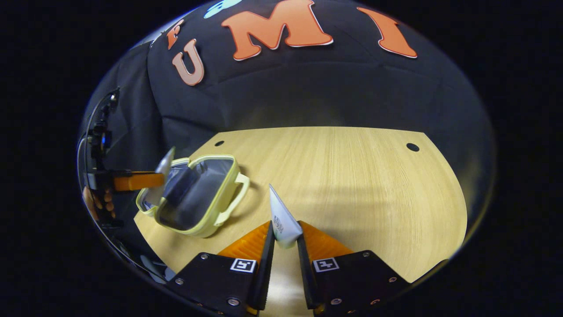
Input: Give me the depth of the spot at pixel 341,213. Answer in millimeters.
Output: 261
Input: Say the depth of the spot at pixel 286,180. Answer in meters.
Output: 0.377
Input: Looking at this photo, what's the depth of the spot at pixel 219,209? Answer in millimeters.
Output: 280
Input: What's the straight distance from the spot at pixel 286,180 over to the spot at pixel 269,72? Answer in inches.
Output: 17.5
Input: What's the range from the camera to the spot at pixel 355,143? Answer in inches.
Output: 17.1
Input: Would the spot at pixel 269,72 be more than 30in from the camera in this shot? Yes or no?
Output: No
